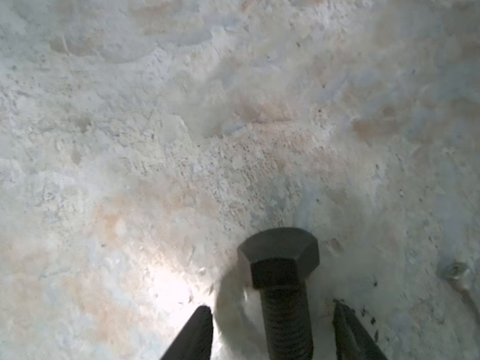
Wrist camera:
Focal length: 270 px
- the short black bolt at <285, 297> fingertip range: 0.017 m
